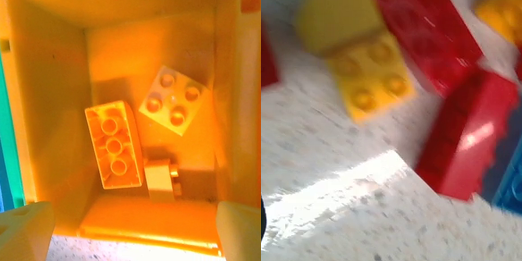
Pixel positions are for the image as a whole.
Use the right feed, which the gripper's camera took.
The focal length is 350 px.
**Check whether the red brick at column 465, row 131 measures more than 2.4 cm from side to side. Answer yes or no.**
Yes.

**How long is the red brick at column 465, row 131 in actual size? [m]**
About 0.062 m.

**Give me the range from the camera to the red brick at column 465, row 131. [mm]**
About 164 mm.

